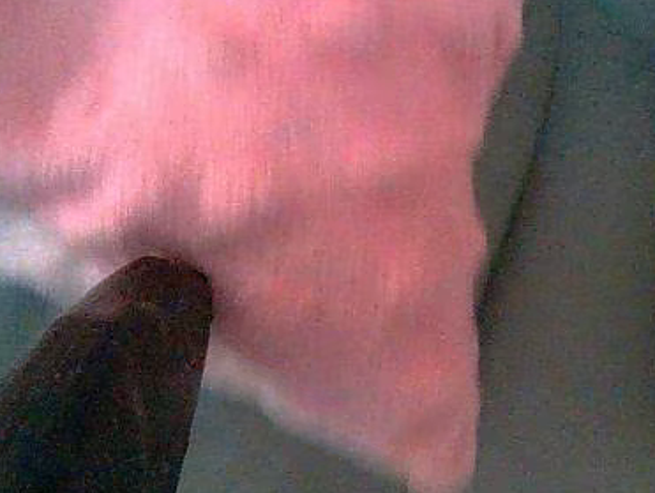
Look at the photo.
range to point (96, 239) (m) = 0.09
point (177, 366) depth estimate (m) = 0.09
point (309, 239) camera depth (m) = 0.09
